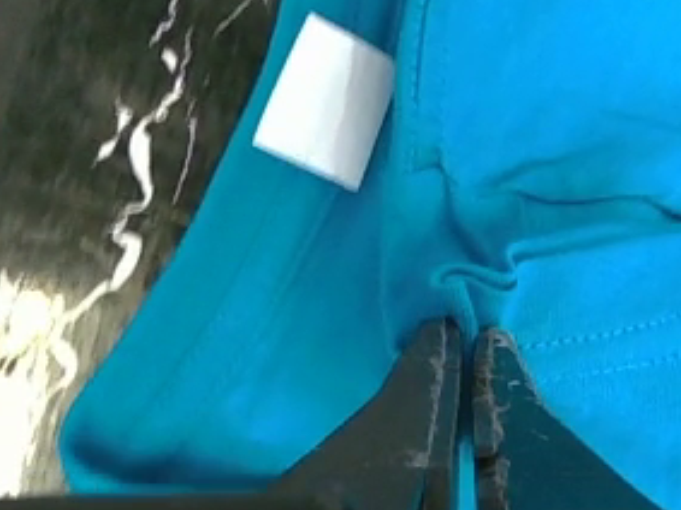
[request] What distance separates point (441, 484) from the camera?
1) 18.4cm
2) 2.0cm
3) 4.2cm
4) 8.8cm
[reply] 4
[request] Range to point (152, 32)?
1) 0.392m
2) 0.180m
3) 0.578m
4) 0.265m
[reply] 2
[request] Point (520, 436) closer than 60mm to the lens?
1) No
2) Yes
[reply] 1
